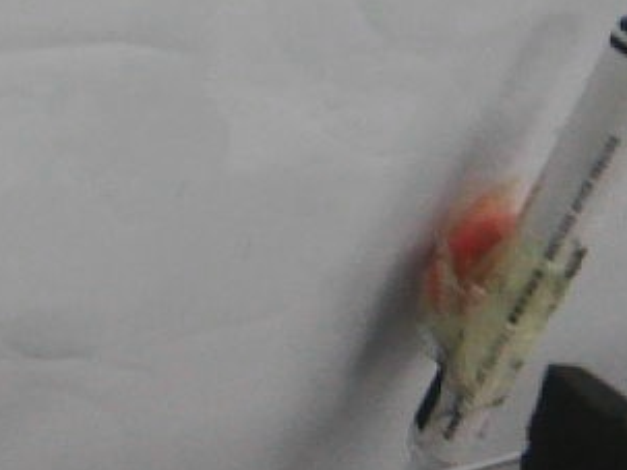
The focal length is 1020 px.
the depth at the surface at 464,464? Approximately 30.3 cm.
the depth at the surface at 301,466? Approximately 26.3 cm.
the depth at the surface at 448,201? Approximately 22.4 cm.
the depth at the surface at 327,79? Approximately 18.6 cm.
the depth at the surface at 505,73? Approximately 20.8 cm.
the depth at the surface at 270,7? Approximately 16.9 cm.
